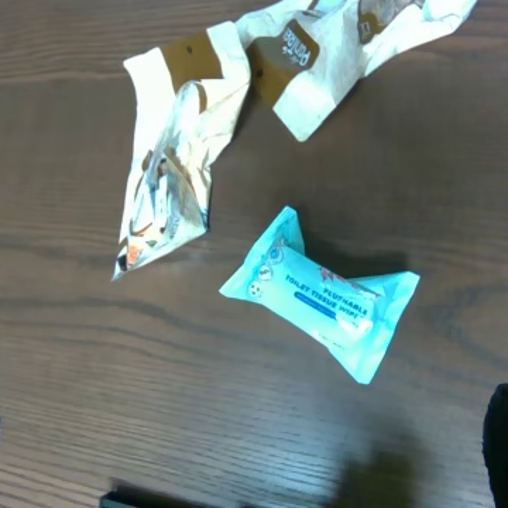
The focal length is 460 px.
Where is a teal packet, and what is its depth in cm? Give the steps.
Pixel: (322, 292)
Edges: (255, 242), (393, 332)
Apparent size = sqrt((393 - 255)^2 + (332 - 242)^2) = 165 px
True size: about 12.0 cm
Depth = focal length * true size / apparent size = 460 * 12.0 / 165 = 33.5 cm
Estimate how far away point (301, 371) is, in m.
0.35
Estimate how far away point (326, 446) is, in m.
0.34
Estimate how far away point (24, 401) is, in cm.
42.2
